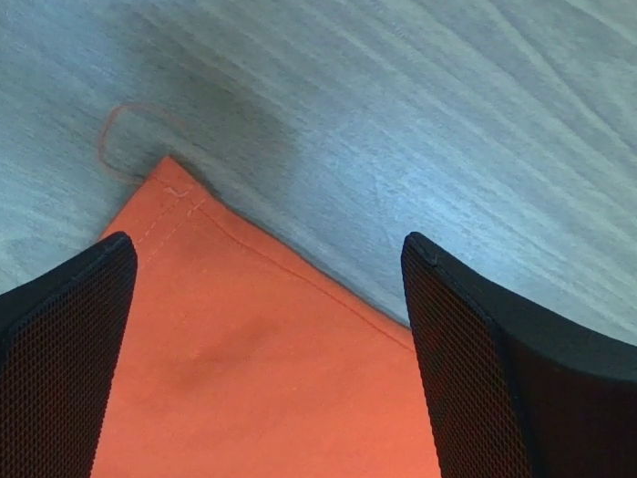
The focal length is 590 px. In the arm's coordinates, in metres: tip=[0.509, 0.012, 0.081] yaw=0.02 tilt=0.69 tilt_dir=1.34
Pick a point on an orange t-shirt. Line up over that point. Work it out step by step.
Orange t-shirt: pixel (251, 384)
Going straight down, the gripper lands at: (239, 191)
Gap right in the image ≈ 0.003 m
Gap up in the image ≈ -0.077 m
Image right, in the arm's axes = (cos(yaw), sin(yaw)) = (cos(0.02), sin(0.02)) = (1.000, 0.020)
Image up, in the arm's axes = (-sin(yaw), cos(yaw)) = (-0.020, 1.000)
Move = gap right × image right + gap up × image up = 0.003 × (1.000, 0.020) + (-0.077) × (-0.020, 1.000) = (0.005, -0.077) m
Goal = tip + move = (0.509, 0.012) + (0.005, -0.077) = (0.514, -0.065) m
Length of the move = √(0.005² + (-0.077)²) = 0.077 m
Lined up to begin with (within 0.02 m)? 0.077 ≥ 0.02, so no
